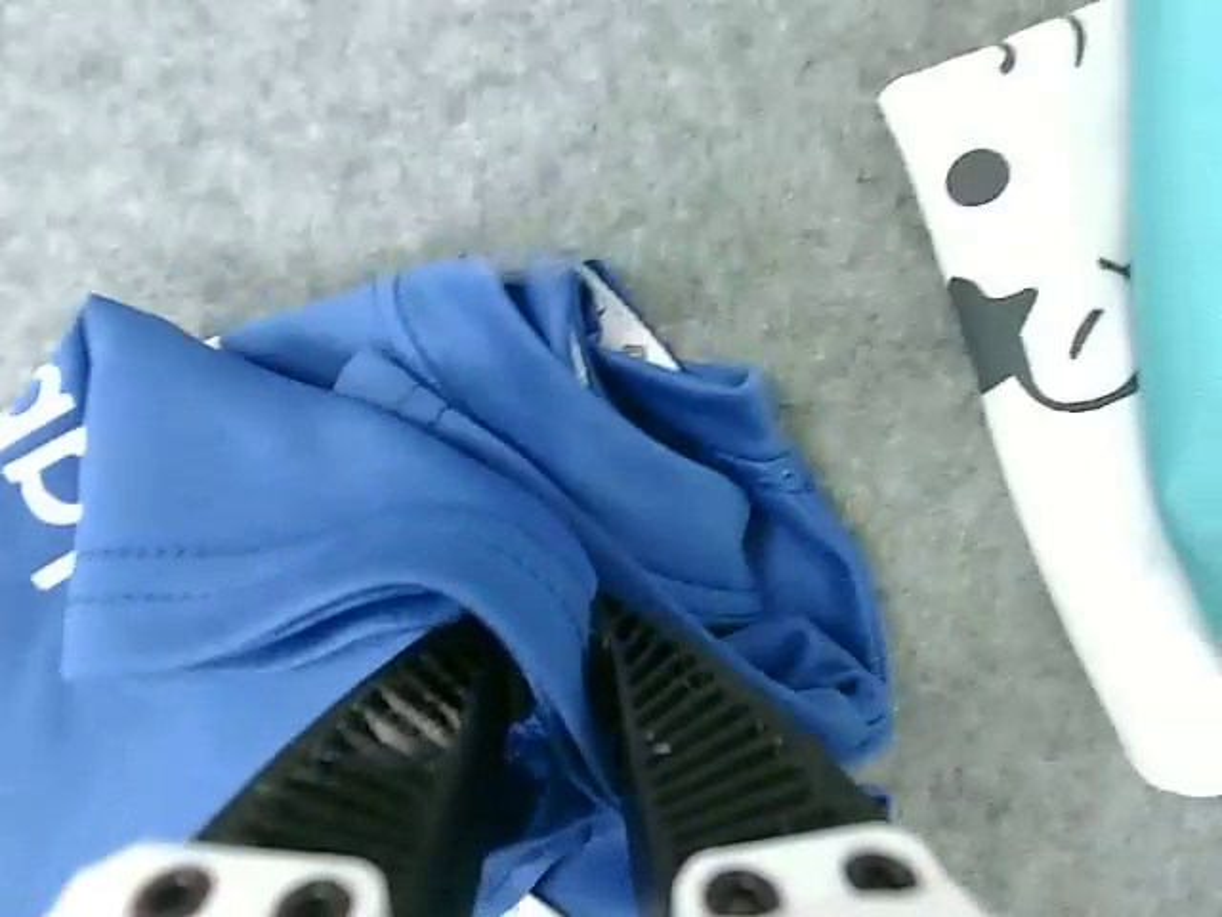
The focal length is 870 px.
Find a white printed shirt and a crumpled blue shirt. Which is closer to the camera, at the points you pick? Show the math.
White printed shirt: at (1051, 325), depth ≈ 15.6 cm
Crumpled blue shirt: at (346, 518), depth ≈ 12.2 cm
Depths: 12.2 < 15.6
Answer: crumpled blue shirt
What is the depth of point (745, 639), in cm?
15.0
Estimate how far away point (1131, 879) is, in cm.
18.3
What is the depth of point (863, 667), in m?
0.15
